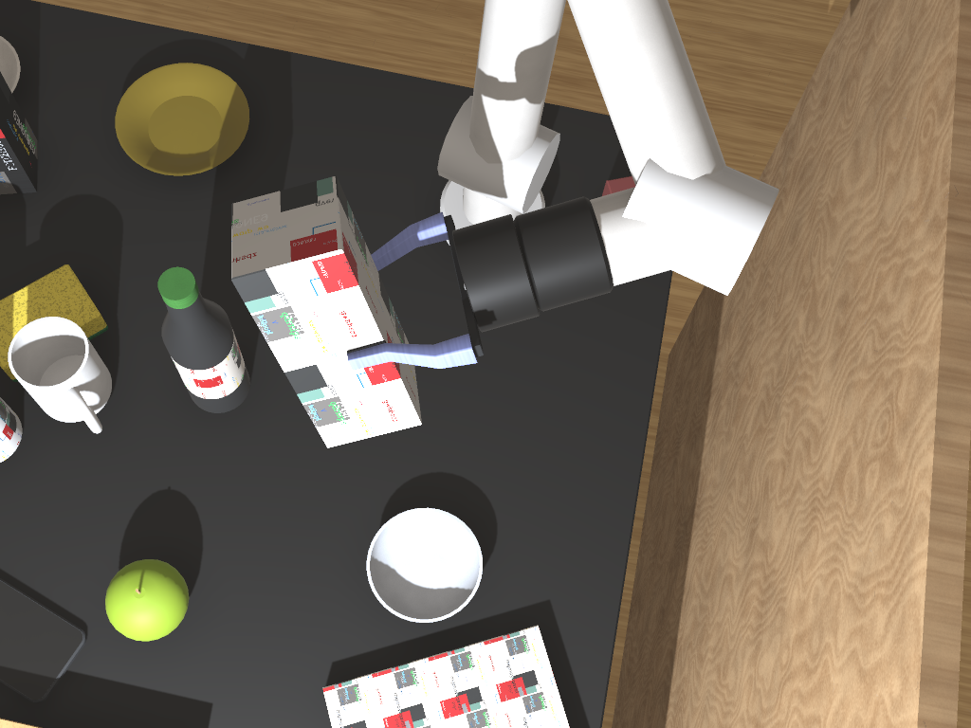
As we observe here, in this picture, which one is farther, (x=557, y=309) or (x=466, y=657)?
(x=557, y=309)

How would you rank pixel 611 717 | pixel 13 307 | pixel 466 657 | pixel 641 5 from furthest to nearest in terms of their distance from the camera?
pixel 611 717
pixel 13 307
pixel 466 657
pixel 641 5

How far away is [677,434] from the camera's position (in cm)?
164.4

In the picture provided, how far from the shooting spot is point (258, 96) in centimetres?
131.9

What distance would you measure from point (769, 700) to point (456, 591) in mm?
328

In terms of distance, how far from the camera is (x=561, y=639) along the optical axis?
1117 millimetres

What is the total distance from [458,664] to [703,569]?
31.6 cm

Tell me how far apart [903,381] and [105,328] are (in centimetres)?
78.7

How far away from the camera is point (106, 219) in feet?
4.111

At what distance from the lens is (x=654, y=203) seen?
0.828 m

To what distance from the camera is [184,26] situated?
2.101 m

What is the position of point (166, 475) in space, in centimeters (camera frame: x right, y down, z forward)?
(-30.6, 10.7, 115.5)

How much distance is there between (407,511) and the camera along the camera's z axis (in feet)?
3.689

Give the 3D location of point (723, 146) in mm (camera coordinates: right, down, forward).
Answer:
(410, -374, 2068)

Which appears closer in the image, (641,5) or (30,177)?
(641,5)

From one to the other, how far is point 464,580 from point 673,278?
97.0 centimetres

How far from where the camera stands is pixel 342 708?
106.2cm

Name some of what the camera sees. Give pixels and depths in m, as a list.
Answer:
- bottle (202,344): 1.041 m
- box (322,309): 0.818 m
